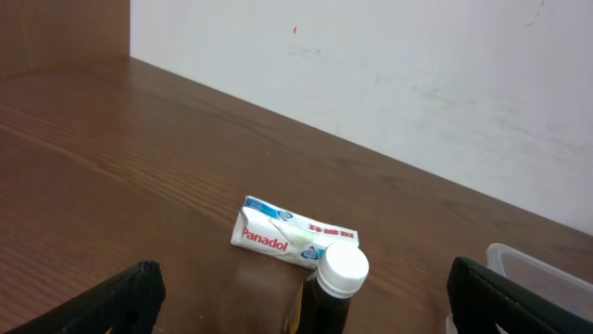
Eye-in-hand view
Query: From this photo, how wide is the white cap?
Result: 0.028 m.
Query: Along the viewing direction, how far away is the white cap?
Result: 0.183 m.
